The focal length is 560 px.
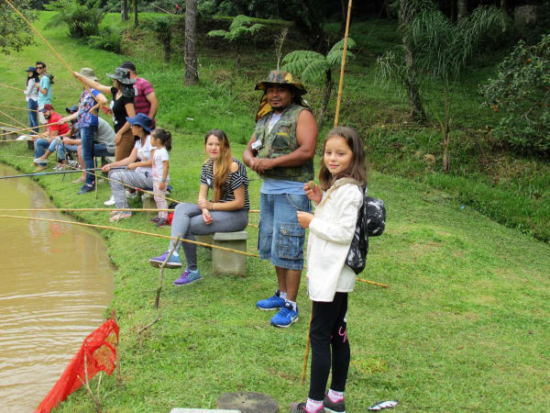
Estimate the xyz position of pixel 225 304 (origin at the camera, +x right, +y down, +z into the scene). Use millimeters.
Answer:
(-392, 780, 4512)

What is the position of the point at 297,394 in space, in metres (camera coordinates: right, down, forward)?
(0.13, 1.07, 3.23)

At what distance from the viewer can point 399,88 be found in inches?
523

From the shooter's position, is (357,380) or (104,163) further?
(104,163)

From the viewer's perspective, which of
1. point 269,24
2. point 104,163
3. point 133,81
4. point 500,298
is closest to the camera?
point 500,298

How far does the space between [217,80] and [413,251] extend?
1140 cm

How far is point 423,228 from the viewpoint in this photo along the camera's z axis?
7.02 meters

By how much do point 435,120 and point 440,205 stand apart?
161 inches

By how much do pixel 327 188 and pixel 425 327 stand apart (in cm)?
177

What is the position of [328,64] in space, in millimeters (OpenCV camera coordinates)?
(1048, -2767, 11031)

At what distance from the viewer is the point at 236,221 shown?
5082mm

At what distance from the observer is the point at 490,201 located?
912 cm

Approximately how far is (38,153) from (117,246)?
217 inches

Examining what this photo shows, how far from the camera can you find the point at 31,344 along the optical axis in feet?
14.0

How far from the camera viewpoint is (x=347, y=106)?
13922mm

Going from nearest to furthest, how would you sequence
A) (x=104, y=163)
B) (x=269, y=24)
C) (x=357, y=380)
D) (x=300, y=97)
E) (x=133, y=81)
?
(x=357, y=380) → (x=300, y=97) → (x=133, y=81) → (x=104, y=163) → (x=269, y=24)

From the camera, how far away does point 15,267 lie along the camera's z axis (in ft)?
19.4

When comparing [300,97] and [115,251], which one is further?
[115,251]

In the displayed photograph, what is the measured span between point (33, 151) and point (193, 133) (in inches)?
141

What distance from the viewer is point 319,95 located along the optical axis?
1512 centimetres

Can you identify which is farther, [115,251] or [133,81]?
[133,81]

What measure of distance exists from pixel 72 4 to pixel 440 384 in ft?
67.8

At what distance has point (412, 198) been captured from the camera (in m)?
8.89
